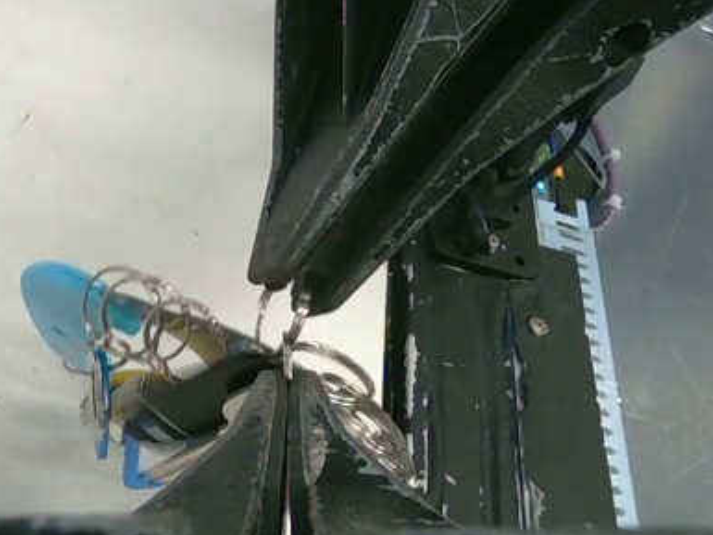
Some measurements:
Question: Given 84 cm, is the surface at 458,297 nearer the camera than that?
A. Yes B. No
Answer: A

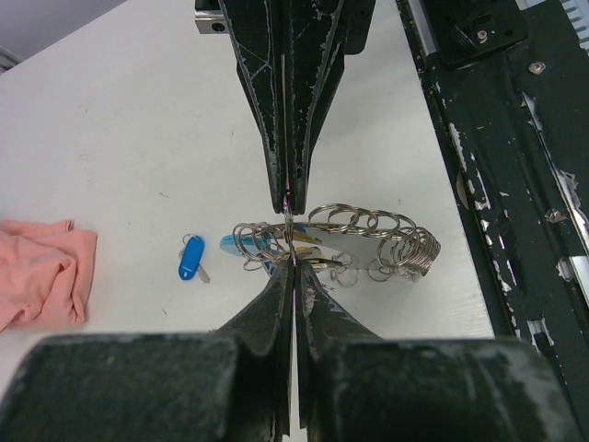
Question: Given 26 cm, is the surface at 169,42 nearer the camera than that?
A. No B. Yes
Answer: A

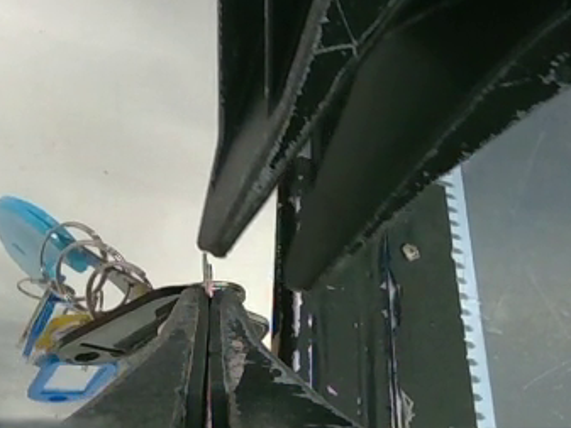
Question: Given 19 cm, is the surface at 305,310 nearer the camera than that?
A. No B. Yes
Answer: A

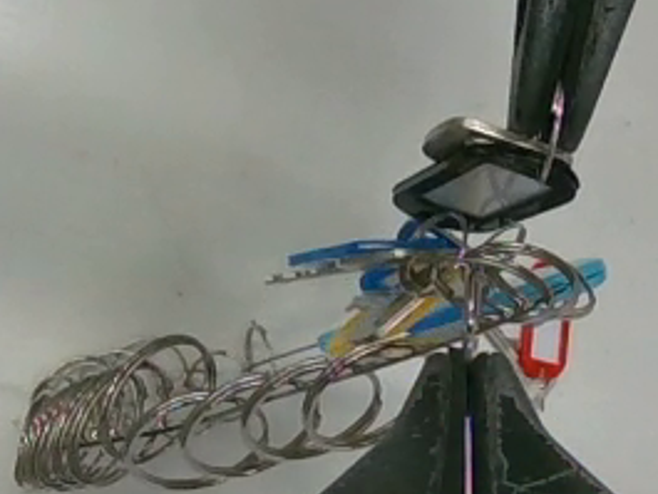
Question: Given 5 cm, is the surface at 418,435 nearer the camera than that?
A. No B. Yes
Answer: A

